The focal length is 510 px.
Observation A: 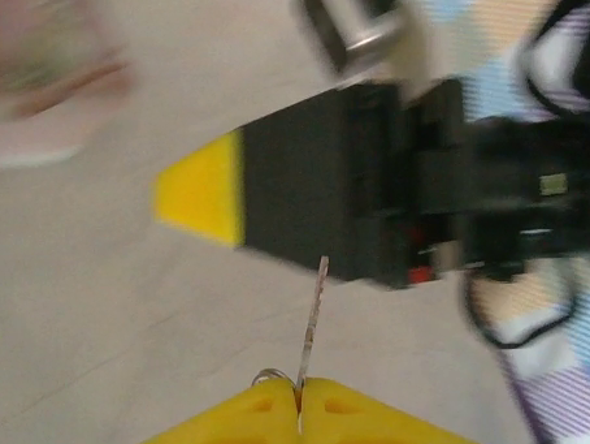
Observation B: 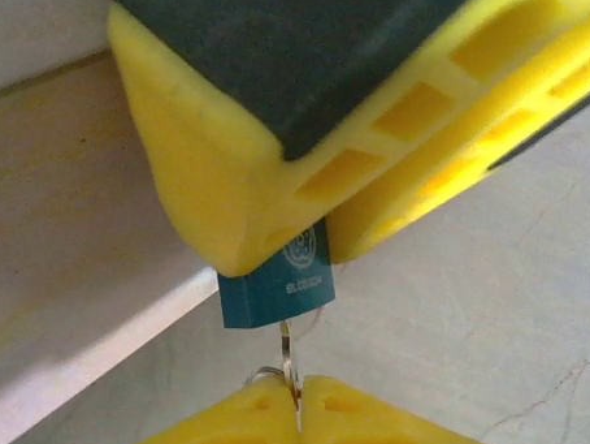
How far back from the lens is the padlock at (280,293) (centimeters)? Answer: 8.2 centimetres
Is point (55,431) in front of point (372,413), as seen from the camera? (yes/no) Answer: no
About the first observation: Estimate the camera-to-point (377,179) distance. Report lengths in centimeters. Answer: 15.8 centimetres
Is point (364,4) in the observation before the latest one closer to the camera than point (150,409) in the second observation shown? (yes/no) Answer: no
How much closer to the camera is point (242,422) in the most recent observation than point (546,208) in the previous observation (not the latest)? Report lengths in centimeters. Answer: 10.6 centimetres
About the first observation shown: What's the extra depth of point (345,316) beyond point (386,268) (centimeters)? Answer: 33.6 centimetres
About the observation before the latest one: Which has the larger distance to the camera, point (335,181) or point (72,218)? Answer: point (72,218)
